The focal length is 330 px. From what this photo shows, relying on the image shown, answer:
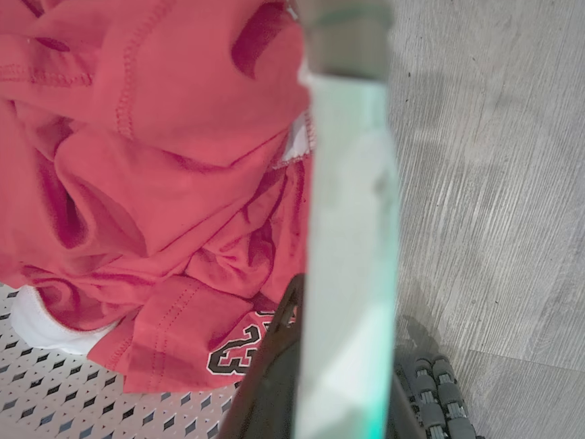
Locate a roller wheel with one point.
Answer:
[449, 419]

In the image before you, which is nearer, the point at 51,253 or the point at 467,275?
the point at 51,253

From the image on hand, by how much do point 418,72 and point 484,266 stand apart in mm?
240

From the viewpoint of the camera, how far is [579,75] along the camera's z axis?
326 millimetres

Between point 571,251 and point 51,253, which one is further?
point 571,251

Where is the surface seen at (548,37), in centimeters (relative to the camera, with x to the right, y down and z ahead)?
(26.9, -19.2, 32.6)

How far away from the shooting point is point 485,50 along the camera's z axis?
1.115ft

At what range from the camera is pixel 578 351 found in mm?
378

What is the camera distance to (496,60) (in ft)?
1.112

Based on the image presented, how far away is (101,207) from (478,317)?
42.0 centimetres

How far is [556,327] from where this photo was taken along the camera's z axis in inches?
14.92

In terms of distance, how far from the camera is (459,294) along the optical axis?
396 mm

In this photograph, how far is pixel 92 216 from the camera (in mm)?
154

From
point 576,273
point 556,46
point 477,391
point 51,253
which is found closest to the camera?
point 51,253

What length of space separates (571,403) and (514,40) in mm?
455

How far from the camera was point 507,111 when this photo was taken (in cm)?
34.6

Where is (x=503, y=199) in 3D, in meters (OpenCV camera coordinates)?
(0.242, -0.023, 0.364)

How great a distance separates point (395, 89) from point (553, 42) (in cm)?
17.0
